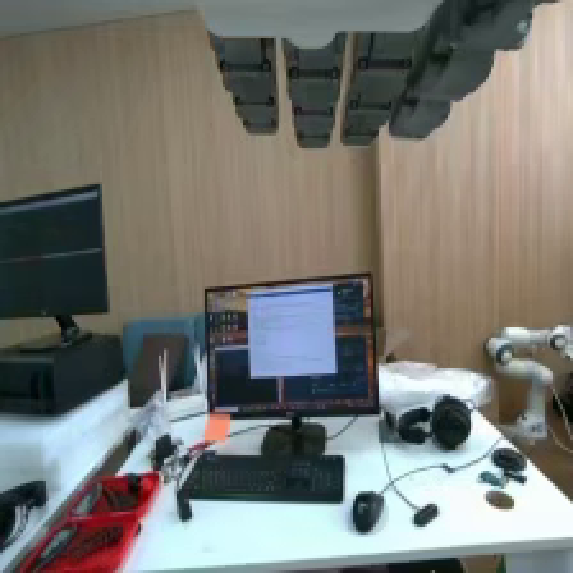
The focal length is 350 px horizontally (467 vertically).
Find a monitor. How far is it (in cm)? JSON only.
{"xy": [298, 351], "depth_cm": 108.3}
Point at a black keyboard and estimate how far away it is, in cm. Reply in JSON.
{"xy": [239, 479], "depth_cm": 94.9}
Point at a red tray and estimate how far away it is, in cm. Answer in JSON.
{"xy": [121, 525], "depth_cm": 82.6}
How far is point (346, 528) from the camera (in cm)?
78.6
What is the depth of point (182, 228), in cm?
261.8
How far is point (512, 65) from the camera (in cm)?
237.3
